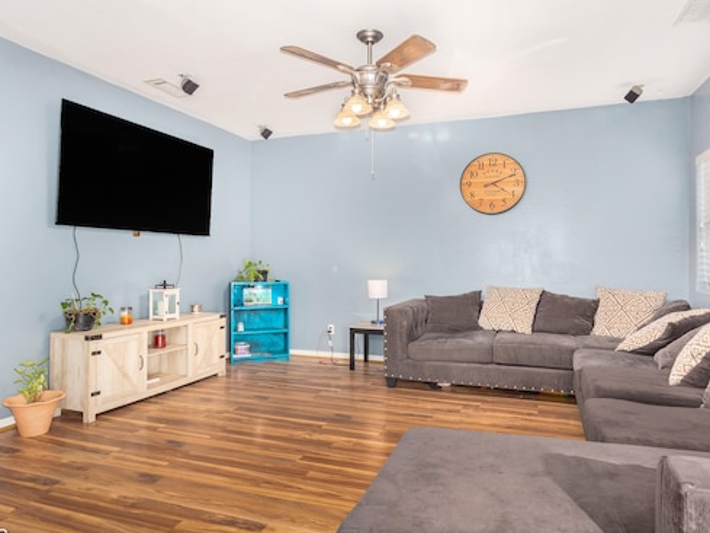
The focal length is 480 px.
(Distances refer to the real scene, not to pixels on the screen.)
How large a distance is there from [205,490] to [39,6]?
307 centimetres

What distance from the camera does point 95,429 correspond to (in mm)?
3429

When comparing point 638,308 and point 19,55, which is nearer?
point 19,55

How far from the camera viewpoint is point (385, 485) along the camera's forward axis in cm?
147

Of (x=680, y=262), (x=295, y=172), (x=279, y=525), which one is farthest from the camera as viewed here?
(x=295, y=172)

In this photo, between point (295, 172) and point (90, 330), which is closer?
point (90, 330)

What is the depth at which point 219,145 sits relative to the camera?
568 cm

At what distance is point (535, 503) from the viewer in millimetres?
1338

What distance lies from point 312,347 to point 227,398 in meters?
1.86

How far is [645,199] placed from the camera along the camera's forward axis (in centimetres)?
463

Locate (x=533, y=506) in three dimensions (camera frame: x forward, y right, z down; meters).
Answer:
(1.32, 0.49, 0.66)

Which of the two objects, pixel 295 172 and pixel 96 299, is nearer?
pixel 96 299

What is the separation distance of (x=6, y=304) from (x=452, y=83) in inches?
135

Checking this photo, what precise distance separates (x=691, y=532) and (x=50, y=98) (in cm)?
450

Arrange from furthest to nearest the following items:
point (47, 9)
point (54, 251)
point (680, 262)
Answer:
1. point (680, 262)
2. point (54, 251)
3. point (47, 9)

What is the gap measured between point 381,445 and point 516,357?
166cm

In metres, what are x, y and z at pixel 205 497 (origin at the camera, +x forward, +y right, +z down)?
(2.41, -0.73, 1.14)

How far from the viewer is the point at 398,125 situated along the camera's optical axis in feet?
17.8

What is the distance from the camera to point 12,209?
3.47m

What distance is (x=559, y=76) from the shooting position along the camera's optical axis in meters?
3.96

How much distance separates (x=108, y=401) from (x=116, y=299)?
0.99 metres

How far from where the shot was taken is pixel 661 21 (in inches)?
119

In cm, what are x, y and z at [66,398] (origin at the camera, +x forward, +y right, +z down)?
(366, -215, 98)
